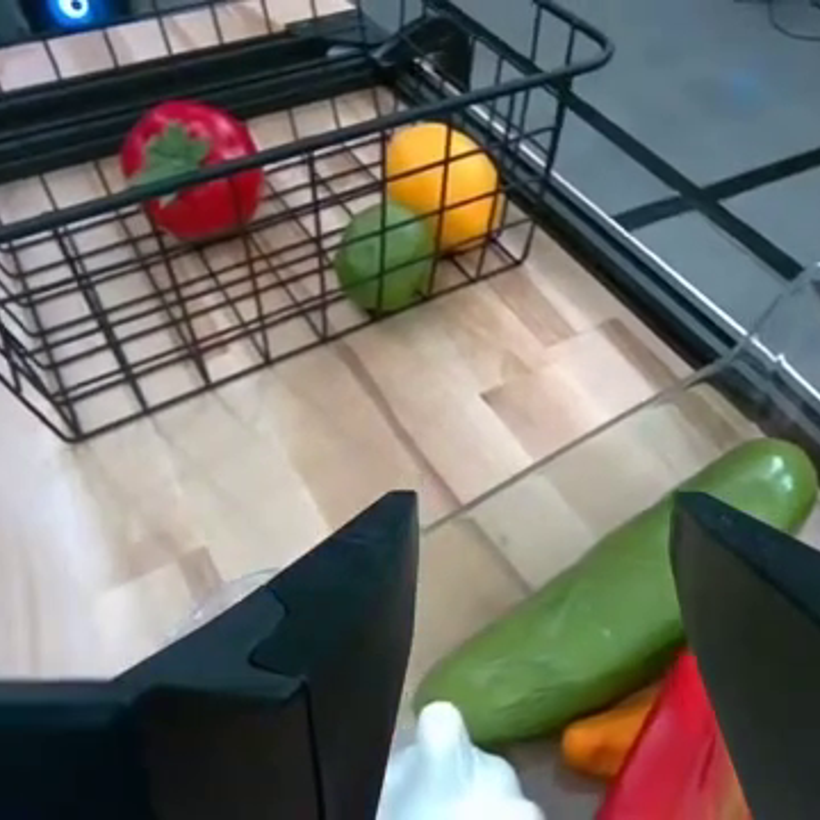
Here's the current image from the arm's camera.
1. How far should the fingers shift up or down, in the wrist frame, to be in line with the cucumber near (591, 636)? Answer in millimeters. Roughly is fine. Leave out the unit. Count up as positive.
-89
2. Left/right offset of the cucumber near (591, 636) with respect to the end effector? Answer in millimeters. Roughly is fine. Leave out the unit. Count right as positive.
19
3. Forward gap along the gripper's pointing direction between gripper tips and the cucumber near (591, 636)? Answer in millimeters. Roughly is fine. Leave out the unit.
88
4. Which way must you shift to be aligned with the red pepper near (675, 784): left or right?
right
